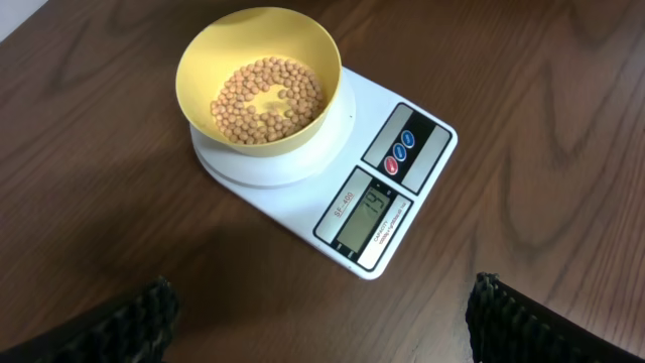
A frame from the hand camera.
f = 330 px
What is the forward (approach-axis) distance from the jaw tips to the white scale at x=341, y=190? Around 16.3 cm
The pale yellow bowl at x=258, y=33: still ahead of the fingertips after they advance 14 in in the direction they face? No
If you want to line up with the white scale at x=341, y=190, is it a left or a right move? Right
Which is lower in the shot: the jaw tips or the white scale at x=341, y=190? The jaw tips
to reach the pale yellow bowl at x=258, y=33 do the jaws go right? No
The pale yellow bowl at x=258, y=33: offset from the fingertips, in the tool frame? Left: 5.4 cm, up: 6.3 cm, forward: 22.3 cm
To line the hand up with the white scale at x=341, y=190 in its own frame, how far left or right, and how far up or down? Right: 1.3 cm, down: 5.0 cm
